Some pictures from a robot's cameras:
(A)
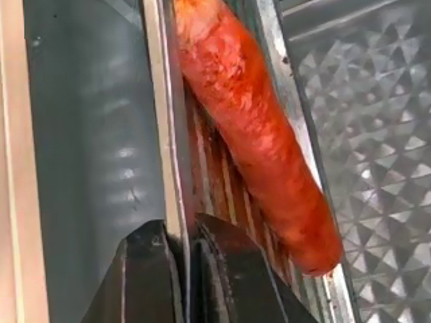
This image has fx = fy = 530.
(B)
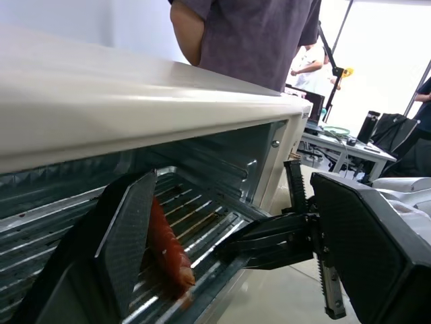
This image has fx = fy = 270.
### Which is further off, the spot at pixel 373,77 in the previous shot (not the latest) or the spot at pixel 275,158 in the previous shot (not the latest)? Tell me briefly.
The spot at pixel 373,77 in the previous shot (not the latest), by depth.

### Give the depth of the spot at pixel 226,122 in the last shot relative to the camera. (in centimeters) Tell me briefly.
Looks like 14.3 cm.

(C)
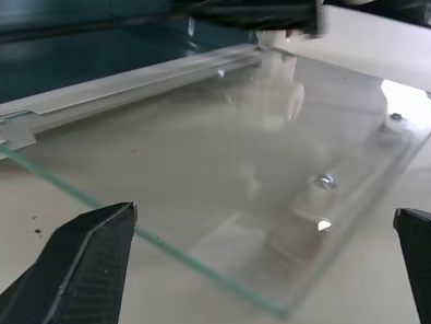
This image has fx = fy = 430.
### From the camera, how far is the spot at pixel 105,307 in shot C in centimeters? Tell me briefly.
Roughly 7.7 cm from the viewpoint.

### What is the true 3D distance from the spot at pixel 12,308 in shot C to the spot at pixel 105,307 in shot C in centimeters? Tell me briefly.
I get 1.9 cm.

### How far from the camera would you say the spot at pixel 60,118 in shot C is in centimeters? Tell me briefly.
Around 23.4 cm.

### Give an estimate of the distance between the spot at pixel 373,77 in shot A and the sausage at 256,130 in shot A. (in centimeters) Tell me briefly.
Roughly 31.8 cm in a straight line.

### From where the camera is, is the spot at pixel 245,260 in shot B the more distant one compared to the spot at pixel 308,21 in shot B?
nope

